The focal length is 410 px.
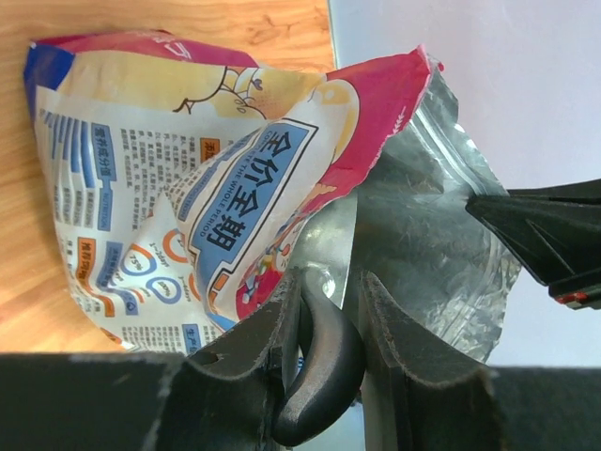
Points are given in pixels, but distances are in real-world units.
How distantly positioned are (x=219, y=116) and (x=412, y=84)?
0.116m

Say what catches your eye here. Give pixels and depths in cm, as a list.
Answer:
- bag (213, 188): 20.4 cm

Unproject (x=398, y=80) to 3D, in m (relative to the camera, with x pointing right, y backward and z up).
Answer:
(0.043, -0.175, 0.064)

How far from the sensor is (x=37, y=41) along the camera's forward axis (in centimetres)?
31.8

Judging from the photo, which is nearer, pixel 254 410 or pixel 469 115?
pixel 254 410

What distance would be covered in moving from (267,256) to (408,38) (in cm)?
58.0

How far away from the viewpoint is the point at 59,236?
11.11 inches

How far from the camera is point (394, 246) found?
30.2cm

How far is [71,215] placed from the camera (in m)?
0.274

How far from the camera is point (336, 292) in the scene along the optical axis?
16.7 cm

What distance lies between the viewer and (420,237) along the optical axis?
29.2 centimetres

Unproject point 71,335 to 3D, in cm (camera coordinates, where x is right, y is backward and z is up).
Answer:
(-20.0, -37.1, -9.7)

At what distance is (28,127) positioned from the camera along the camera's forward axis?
32.5cm

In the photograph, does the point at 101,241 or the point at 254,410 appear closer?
the point at 254,410

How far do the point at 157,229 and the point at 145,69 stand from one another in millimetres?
89

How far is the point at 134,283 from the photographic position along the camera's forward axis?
26.5 cm

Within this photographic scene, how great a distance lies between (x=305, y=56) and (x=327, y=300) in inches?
20.42

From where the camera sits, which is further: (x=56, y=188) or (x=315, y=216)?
(x=56, y=188)
